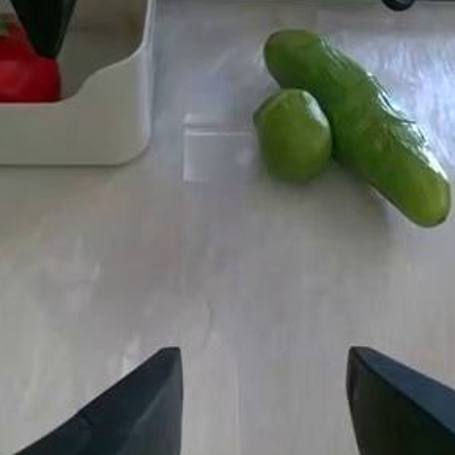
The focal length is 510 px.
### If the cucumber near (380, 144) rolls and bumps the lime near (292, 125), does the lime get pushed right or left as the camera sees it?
left

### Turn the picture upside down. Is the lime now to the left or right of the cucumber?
right

